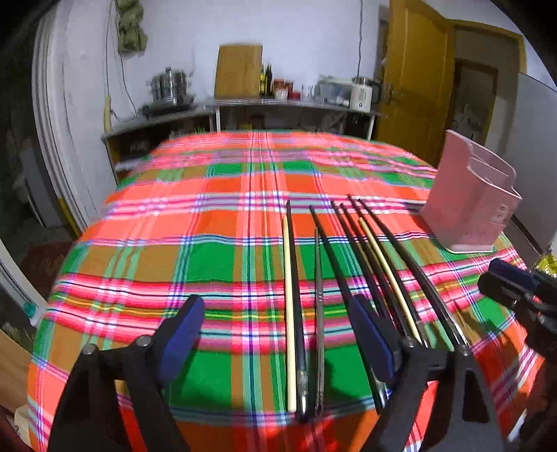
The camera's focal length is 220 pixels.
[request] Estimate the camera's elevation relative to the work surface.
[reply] 14.7 cm
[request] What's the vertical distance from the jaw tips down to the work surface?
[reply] 3.1 cm
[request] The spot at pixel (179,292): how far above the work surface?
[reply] 0.0 cm
